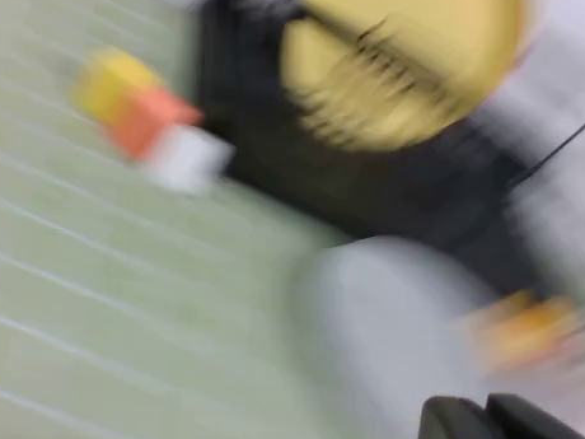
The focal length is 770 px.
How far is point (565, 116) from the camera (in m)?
0.840
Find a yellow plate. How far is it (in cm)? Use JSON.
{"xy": [445, 3], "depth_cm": 63.8}
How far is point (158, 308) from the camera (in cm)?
41.3
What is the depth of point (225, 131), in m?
0.534
